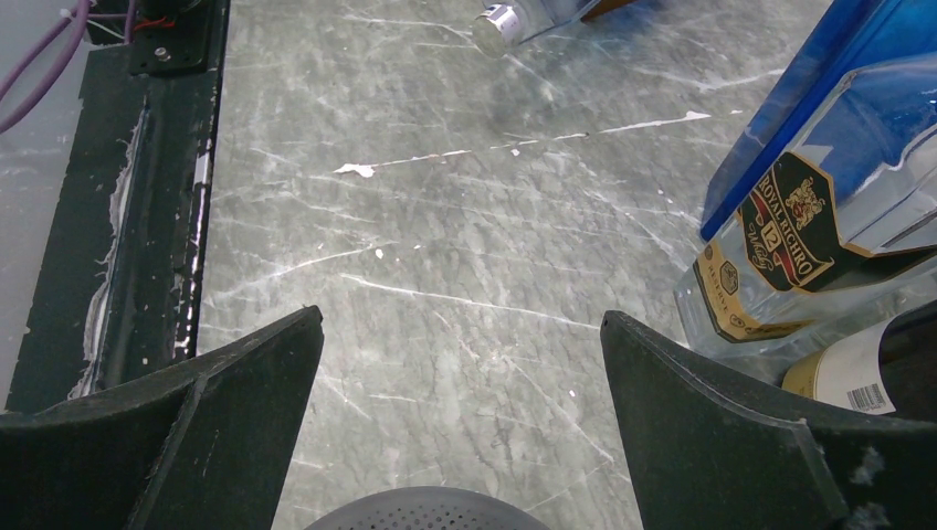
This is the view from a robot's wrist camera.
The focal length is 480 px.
[request] How far left or right should I steer the arm to line up with the labelled bottle at column 505, row 33 (centimetres)? Leave out the unit. Positive means right.
[reply] +2.6
[request] fingertips to the labelled bottle at column 505, row 33, forward component along the tool axis only (centimetres)? Leave out the unit.
[reply] 27.7
